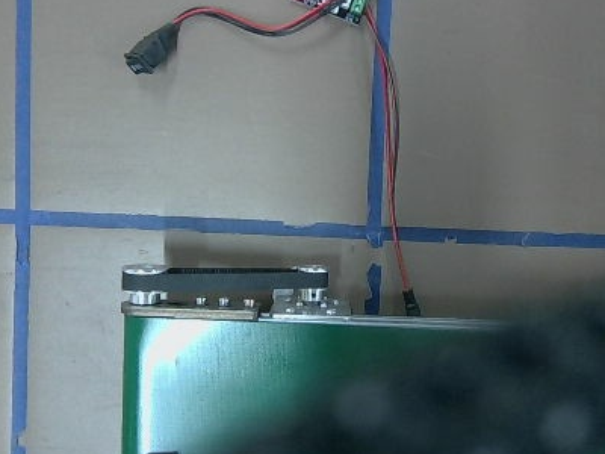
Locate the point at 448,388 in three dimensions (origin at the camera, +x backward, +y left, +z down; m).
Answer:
(-0.126, -0.026, 0.029)

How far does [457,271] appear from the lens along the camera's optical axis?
48.1cm

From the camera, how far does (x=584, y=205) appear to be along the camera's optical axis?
1.559 feet

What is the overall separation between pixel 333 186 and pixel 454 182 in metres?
0.083

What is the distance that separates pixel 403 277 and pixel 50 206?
245 mm

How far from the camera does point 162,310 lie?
0.418 metres

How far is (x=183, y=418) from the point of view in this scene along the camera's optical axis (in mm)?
424

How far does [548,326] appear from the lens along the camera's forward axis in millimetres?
141

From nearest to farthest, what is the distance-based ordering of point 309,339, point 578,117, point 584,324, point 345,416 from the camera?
point 345,416 → point 584,324 → point 309,339 → point 578,117

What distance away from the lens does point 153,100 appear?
476 millimetres

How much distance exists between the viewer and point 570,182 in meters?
0.474

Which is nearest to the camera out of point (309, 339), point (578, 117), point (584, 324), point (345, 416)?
point (345, 416)

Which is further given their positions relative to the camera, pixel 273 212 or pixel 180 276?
pixel 273 212

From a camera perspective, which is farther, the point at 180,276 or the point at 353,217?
the point at 353,217

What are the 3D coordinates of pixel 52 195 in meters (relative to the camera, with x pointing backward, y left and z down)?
(-0.483, 0.169, -0.021)

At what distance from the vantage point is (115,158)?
18.88 inches

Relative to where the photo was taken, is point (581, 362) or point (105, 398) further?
point (105, 398)

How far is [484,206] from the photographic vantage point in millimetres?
477

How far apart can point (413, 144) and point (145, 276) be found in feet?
0.644

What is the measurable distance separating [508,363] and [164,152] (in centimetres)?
37.9

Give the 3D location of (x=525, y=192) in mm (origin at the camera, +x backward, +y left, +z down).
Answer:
(-475, -153, -23)

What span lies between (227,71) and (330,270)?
0.497 feet

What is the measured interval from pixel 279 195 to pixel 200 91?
0.288 ft
